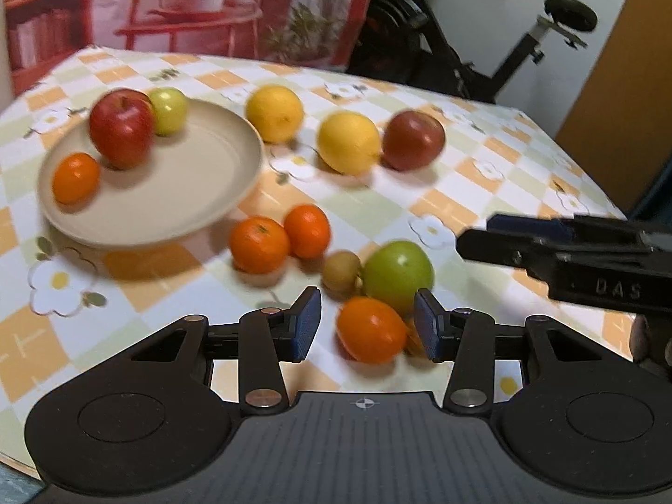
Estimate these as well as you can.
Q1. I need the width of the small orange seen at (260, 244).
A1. 3.6 cm.

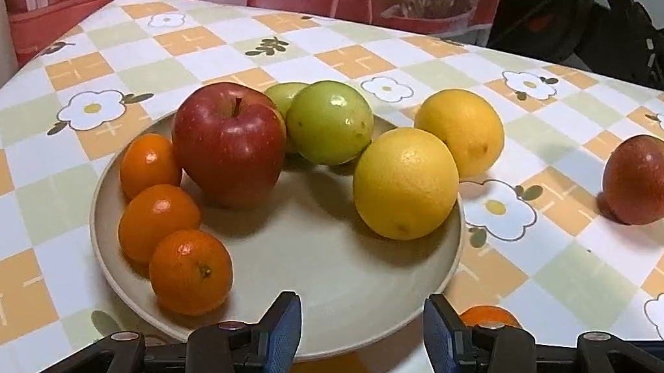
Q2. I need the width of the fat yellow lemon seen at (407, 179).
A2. 5.5 cm.

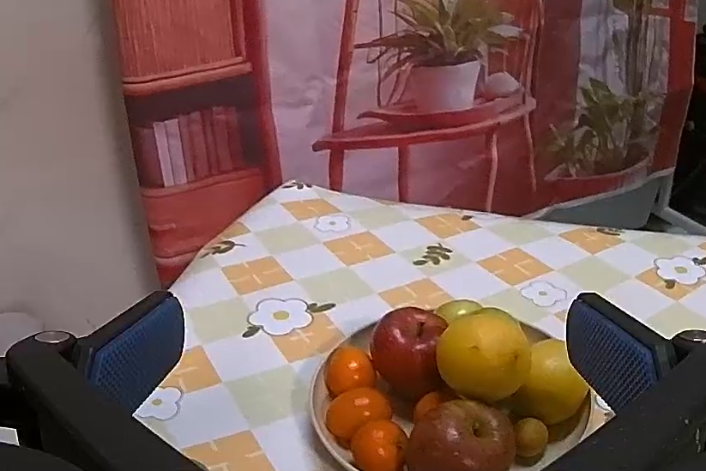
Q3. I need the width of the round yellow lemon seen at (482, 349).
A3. 5.7 cm.

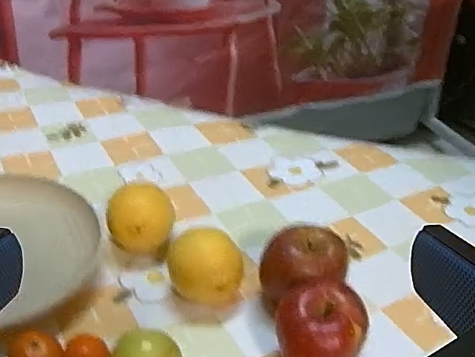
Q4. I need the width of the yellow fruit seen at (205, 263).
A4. 5.5 cm.

